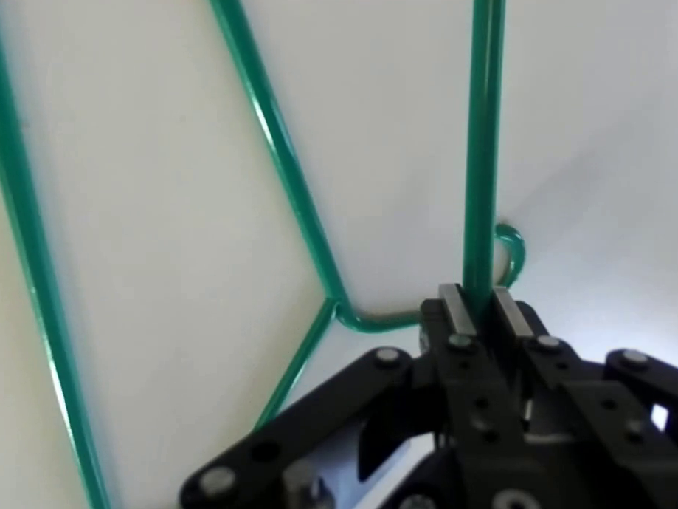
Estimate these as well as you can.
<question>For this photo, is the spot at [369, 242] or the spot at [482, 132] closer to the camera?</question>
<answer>The spot at [482, 132] is closest.</answer>
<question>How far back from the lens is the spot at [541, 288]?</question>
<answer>That's 30 cm.</answer>
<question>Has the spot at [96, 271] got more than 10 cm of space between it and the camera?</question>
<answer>Yes</answer>
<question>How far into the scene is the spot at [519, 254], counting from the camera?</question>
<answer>27 cm, roughly.</answer>
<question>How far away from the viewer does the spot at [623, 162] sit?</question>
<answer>Roughly 27 cm from the viewpoint.</answer>
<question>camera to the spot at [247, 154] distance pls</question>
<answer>I'd estimate 20 cm.</answer>
